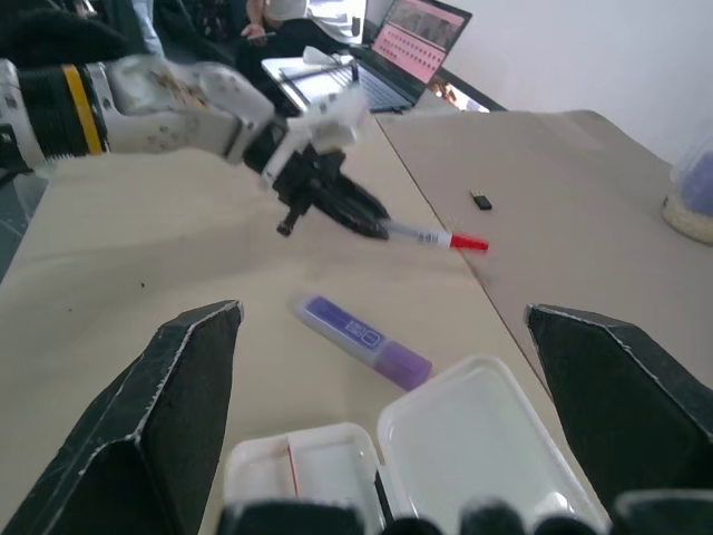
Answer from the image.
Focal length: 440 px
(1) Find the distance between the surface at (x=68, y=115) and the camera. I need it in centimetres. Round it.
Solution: about 27 cm
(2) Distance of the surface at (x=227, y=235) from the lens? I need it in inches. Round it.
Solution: about 16 in
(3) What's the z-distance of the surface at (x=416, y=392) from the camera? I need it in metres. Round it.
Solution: about 0.26 m
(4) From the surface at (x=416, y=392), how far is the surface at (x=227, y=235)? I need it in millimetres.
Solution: about 237 mm
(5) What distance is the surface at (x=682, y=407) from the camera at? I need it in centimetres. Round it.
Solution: about 6 cm
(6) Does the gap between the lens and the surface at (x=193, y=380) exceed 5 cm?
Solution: yep
